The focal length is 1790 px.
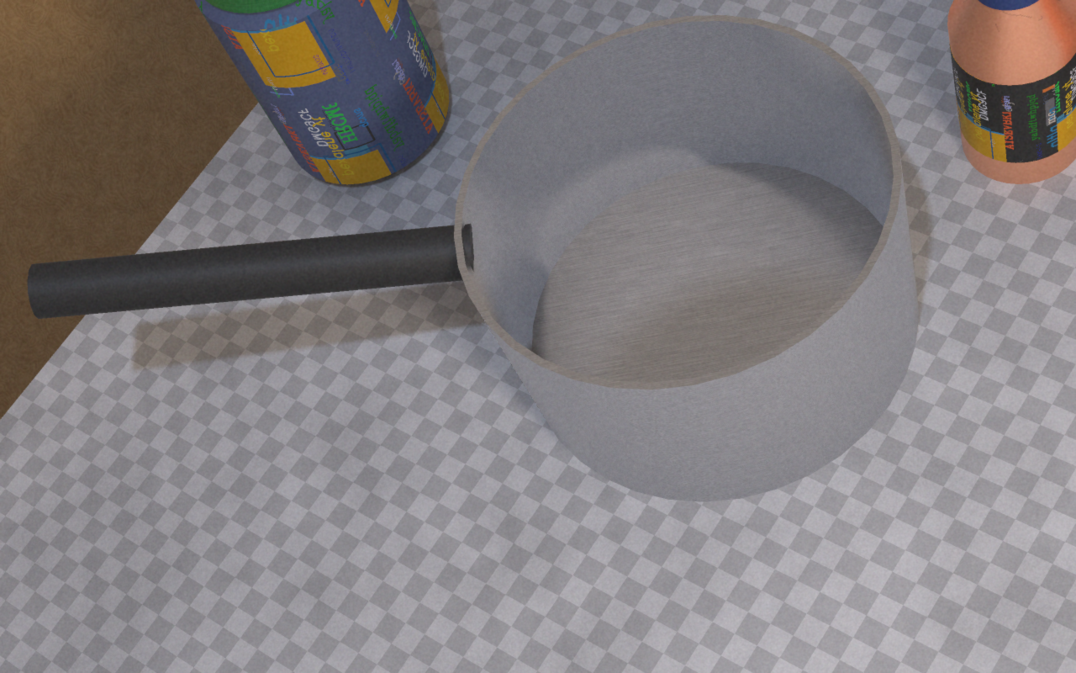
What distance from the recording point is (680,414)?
640 millimetres

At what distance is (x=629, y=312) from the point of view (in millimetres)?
755

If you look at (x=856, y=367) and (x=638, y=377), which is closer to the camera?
(x=856, y=367)

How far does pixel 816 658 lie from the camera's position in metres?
0.658

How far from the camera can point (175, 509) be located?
0.770m

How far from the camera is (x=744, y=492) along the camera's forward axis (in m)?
0.696

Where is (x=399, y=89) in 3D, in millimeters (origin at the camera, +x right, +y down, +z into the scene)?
(-62, -110, 796)

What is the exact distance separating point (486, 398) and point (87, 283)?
17.2 centimetres

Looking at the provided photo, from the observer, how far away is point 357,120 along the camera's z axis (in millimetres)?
794

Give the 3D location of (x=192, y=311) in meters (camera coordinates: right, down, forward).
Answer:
(-0.160, -0.011, 0.825)

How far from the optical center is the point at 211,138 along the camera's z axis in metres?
1.256

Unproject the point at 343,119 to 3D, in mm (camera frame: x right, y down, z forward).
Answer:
(-86, -96, 791)

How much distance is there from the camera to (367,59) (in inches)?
30.39

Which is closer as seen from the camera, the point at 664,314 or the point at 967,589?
the point at 967,589

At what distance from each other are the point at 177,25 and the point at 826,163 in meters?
0.584

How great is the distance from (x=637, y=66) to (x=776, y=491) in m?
0.181

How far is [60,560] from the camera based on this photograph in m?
0.772

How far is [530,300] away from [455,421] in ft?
0.198

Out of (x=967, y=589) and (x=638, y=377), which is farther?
(x=638, y=377)

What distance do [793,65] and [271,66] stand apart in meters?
0.222

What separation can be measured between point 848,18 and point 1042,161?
12.8cm
